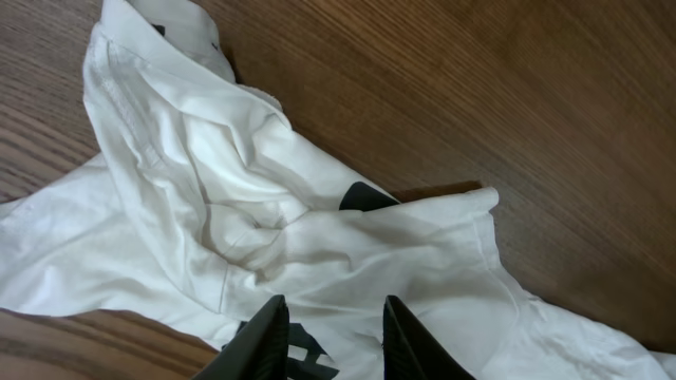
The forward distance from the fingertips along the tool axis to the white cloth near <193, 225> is 0.083 meters.
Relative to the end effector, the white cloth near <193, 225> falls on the left.
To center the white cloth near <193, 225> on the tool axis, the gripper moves 0.076 meters left and 0.024 meters down.
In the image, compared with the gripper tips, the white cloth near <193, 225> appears higher.
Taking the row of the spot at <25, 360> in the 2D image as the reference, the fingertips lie above it.
